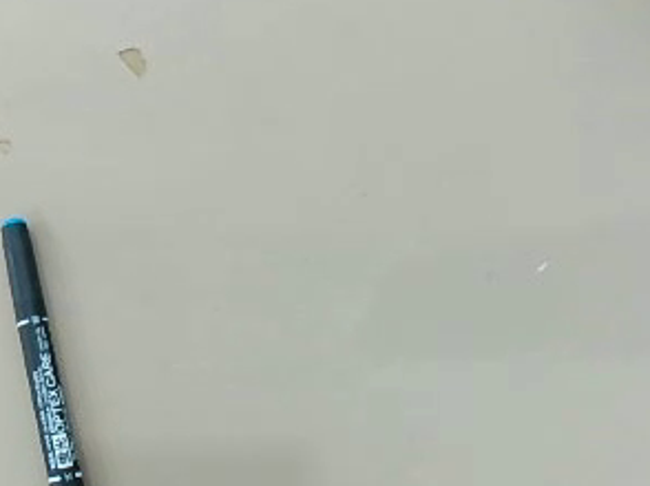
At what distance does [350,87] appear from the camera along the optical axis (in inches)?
10.44

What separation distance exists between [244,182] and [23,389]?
99mm

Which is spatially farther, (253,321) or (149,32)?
(149,32)

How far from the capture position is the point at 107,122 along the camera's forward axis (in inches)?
10.35

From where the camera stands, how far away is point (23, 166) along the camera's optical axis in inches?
10.23

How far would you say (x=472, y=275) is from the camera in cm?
25.2

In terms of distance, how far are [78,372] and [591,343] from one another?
0.17m

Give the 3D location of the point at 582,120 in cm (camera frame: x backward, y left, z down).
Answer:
(-26.3, -8.8, -4.3)

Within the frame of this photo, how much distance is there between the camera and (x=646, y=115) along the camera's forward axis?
0.26 meters

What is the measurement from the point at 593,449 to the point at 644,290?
54mm

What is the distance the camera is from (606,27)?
0.888ft

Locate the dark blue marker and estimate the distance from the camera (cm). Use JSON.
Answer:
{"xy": [54, 416], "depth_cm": 23.3}

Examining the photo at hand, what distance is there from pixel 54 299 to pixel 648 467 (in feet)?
0.66

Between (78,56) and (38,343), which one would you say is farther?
(78,56)

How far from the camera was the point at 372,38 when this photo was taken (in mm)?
269

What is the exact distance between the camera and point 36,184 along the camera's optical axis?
0.848 ft

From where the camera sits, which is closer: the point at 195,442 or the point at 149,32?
the point at 195,442

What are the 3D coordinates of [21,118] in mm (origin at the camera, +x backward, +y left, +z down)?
(-264, 104, -45)
